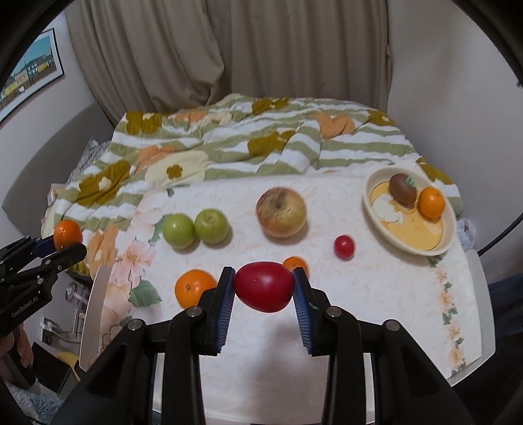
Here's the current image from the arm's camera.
which is tinier in reality, the large yellow-red apple or the small red fruit at pixel (344, 246)?
the small red fruit
The location of the small red fruit at pixel (344, 246): how do I move the large yellow-red apple at pixel (281, 212) there, using the camera's left/right, up/down and forward/back?
right by 8.7 centimeters; down by 4.6 centimeters; back by 0.6 centimeters
Can you tell me if the kiwi is right or left of the large yellow-red apple in this shot?
right
Is the small red fruit at pixel (344, 246) positioned on the right or on the left of the red oval fruit at pixel (263, 286), as seen in the image?
right
